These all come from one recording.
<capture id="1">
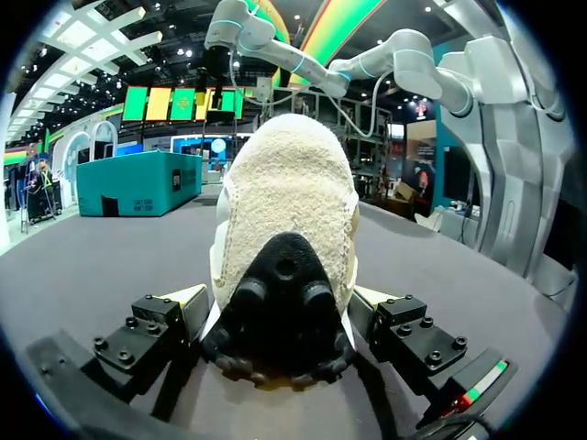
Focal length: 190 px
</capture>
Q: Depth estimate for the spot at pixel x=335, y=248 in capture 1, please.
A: 0.060 m.
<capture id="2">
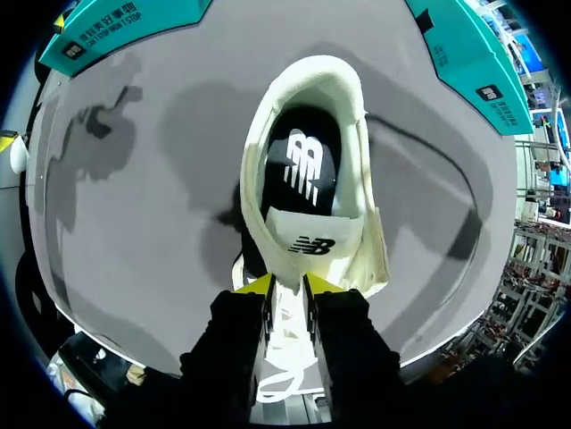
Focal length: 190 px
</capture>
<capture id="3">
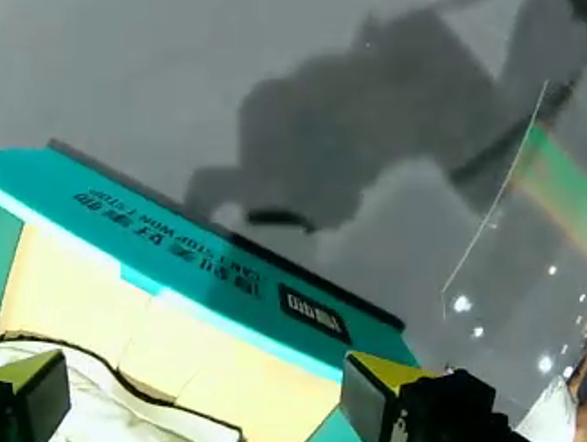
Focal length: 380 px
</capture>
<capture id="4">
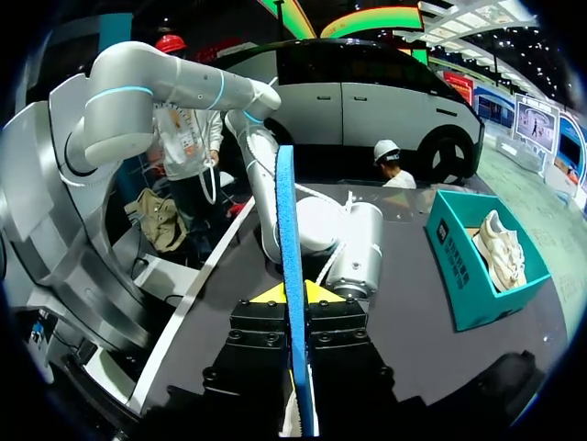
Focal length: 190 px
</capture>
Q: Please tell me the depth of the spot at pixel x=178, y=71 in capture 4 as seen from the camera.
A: I'd say 0.208 m.
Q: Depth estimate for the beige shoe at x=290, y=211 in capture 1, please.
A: The depth is 0.062 m.
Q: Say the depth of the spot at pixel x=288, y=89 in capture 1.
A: I'd say 2.020 m.
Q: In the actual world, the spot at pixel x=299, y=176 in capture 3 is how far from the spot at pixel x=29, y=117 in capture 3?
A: 0.255 m or so.
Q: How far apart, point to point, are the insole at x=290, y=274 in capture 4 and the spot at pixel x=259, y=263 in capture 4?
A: Estimated: 0.441 m.
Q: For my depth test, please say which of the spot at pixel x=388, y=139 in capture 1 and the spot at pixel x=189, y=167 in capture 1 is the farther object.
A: The spot at pixel x=388, y=139 in capture 1 sits farther back.
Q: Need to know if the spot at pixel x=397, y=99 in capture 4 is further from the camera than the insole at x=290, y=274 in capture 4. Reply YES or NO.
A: YES
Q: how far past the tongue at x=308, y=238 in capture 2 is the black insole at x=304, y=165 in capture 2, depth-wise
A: Depth difference is 0.037 m.
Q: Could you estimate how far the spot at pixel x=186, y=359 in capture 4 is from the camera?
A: Roughly 0.268 m.
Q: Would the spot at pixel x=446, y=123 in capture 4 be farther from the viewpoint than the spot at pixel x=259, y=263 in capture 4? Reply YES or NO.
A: YES
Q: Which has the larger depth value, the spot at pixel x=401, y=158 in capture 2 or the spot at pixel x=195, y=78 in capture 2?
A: My answer is the spot at pixel x=401, y=158 in capture 2.
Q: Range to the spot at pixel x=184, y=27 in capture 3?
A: That's 0.283 m.
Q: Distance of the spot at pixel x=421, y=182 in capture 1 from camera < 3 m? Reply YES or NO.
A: NO
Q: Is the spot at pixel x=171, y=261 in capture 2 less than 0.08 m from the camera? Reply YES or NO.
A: NO
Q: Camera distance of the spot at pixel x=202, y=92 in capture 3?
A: Maybe 0.295 m.
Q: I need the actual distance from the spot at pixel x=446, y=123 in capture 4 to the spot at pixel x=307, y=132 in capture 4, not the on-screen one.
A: Best guess: 1.869 m.
